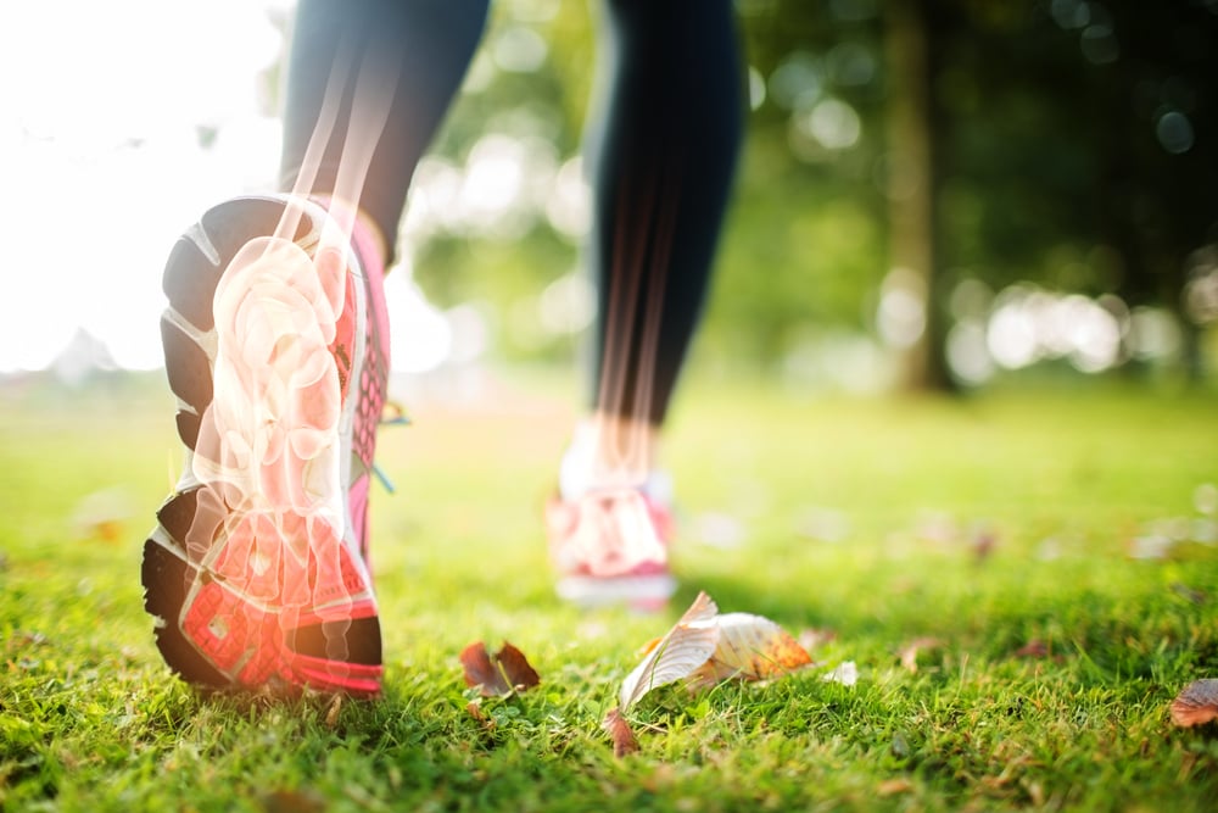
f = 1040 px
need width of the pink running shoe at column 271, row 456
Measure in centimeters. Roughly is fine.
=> 9
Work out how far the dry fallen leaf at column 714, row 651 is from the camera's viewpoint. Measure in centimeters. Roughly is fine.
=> 52
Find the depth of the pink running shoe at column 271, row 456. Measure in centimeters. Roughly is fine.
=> 49
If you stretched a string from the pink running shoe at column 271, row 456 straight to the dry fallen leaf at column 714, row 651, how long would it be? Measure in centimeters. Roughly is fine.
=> 24
